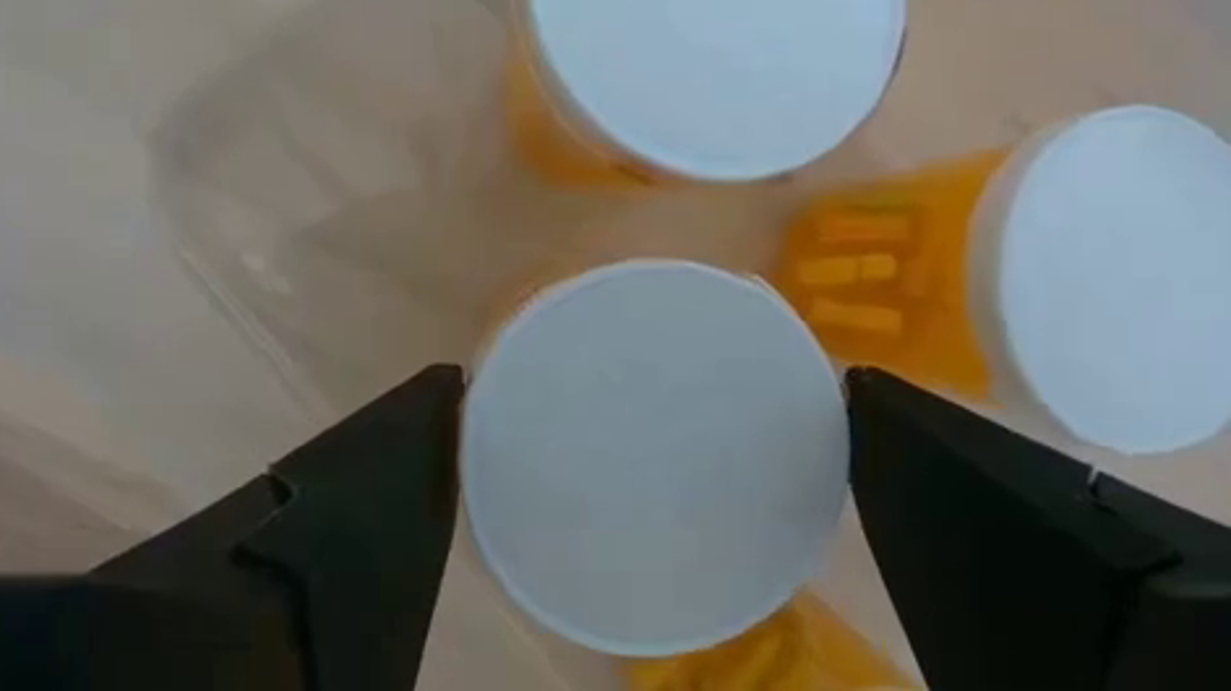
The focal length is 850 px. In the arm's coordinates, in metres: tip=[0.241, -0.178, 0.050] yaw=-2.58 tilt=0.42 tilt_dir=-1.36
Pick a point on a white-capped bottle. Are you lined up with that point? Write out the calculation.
White-capped bottle: at (658, 455)
Going straight down, the gripper lands at: (667, 399)
Offset right in the picture ≈ -0.004 m
Offset up in the picture ≈ -0.005 m
Picture right, in the arm's axes = (cos(yaw), sin(yaw)) = (cos(-2.58), sin(-2.58)) = (-0.846, -0.533)
Picture up, in the arm's axes = (-sin(yaw), cos(yaw)) = (0.533, -0.846)
Move = offset right × picture right + offset up × picture up = -0.004 × (-0.846, -0.533) + (-0.005) × (0.533, -0.846) = (0.001, 0.006) m
Target = tip + move = (0.241, -0.178) + (0.001, 0.006) = (0.242, -0.172) m
Distance to move = √(0.001² + 0.006²) = 0.006 m
Lined up (within 0.02 m)? 0.006 < 0.02, so yes
